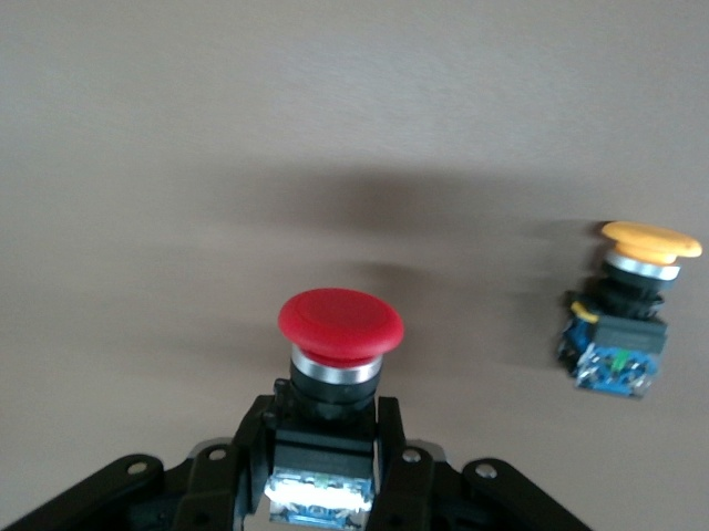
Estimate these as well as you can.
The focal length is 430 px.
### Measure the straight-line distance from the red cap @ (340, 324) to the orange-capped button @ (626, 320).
5.7 inches

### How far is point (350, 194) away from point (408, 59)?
2.7 inches

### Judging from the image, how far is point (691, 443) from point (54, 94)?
15.4 inches

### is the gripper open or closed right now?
it's closed around the red-topped button between its fingers.

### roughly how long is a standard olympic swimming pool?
50 metres

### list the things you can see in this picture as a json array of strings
["red mushroom-head push button", "yellow mushroom-head push button", "black gripper fingers", "plain pale surface"]

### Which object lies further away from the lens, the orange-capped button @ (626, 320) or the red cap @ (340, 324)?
the orange-capped button

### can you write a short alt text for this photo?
a black robot gripper with a push button between its fingers, and another push button off to the right on a plain pale surface.

